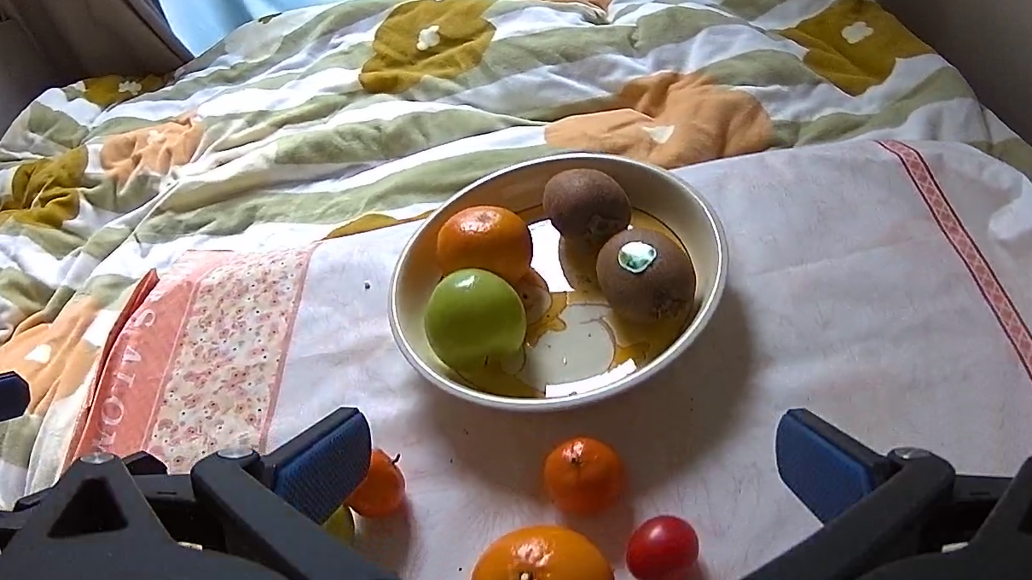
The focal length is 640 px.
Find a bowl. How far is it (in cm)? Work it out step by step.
Pixel: (580, 356)
Opposite edges: (391, 283), (724, 283)
Span in pixels = 724 − 391 = 333 px
Real span ≈ 19.7 cm
Distance from the camera = focal length × real span / span in pixels = 640 × 19.7 / 333 = 37.9 cm
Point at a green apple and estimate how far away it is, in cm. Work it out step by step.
Pixel: (475, 314)
Opposite edges: (426, 335), (519, 299)
Span in pixels = √((519 − 426)² + (335 − 299)²) = 100 px
Real span ≈ 5.4 cm
Distance from the camera = focal length × real span / span in pixels = 640 × 5.4 / 100 = 34.6 cm
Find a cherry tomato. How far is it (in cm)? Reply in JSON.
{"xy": [665, 545], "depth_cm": 25.1}
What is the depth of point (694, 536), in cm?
25.6
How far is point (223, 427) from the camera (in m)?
0.36
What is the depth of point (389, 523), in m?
0.30
